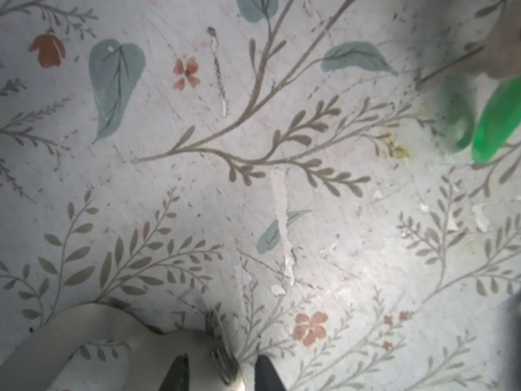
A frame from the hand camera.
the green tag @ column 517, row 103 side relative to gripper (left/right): Right.
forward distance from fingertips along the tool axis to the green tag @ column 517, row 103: 2 centimeters.
